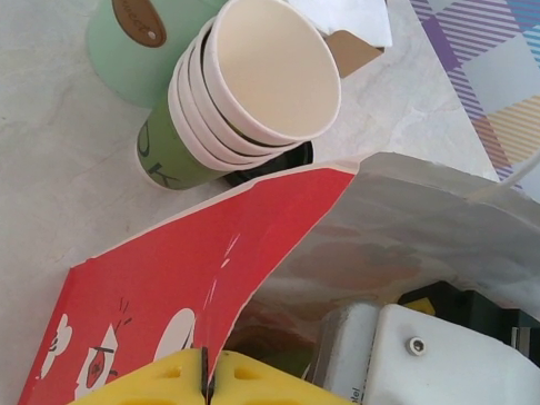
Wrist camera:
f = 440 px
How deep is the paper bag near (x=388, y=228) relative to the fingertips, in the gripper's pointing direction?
2.3 in along the approach axis.
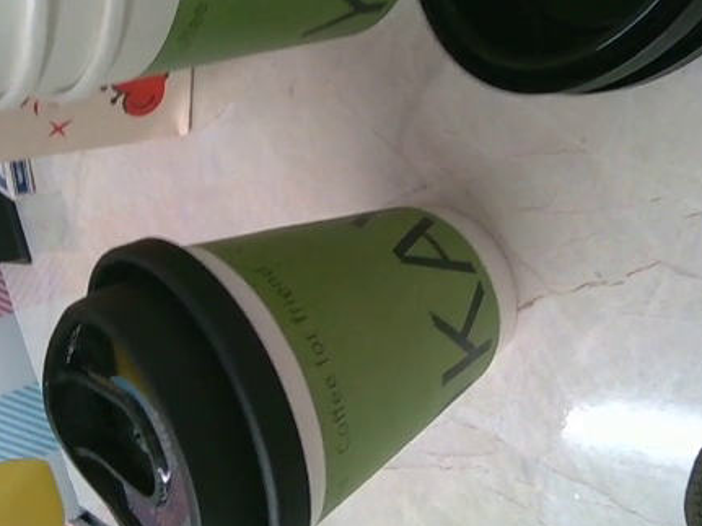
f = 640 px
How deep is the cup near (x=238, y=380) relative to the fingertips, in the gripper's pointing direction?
1.4 in along the approach axis.
